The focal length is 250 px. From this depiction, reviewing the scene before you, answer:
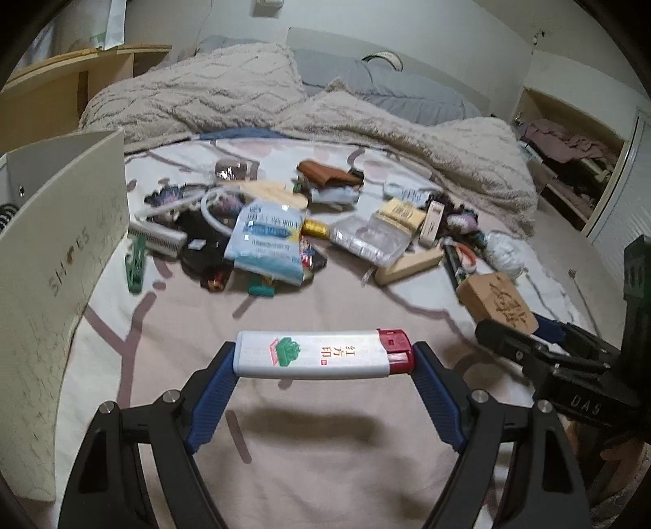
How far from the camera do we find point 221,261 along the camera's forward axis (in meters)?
0.205

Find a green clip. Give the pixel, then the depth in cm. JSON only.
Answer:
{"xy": [136, 265], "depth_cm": 17.2}

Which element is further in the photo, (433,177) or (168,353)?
(433,177)

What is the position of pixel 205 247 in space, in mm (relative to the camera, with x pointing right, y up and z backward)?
(-102, 28, -199)

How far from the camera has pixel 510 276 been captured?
10.90 inches

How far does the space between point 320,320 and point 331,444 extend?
9.6cm

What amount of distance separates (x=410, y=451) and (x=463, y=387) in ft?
0.295

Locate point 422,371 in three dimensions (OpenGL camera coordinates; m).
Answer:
(0.043, -0.040, -0.097)

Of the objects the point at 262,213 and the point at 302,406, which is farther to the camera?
the point at 262,213

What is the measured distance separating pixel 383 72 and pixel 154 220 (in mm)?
925

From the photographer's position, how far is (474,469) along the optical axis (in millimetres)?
41

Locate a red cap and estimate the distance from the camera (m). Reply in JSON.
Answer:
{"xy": [397, 352], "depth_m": 0.107}

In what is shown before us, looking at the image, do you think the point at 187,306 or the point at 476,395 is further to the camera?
the point at 187,306

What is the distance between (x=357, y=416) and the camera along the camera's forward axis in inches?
5.66

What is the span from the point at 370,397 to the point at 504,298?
0.420 ft

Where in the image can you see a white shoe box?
(53, 265)

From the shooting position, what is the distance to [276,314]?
19.2 cm

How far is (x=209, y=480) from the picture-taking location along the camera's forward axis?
9.6 centimetres

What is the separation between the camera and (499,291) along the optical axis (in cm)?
16.3

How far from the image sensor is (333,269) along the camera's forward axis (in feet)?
0.792
